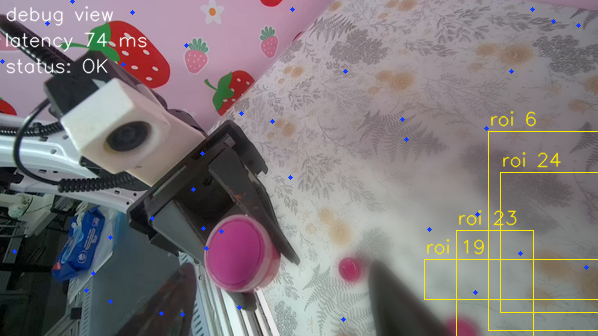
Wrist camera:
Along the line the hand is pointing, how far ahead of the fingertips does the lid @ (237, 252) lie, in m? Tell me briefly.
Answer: 0.016 m more.
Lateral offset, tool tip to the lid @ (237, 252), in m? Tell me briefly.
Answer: Estimate: 0.022 m to the left.
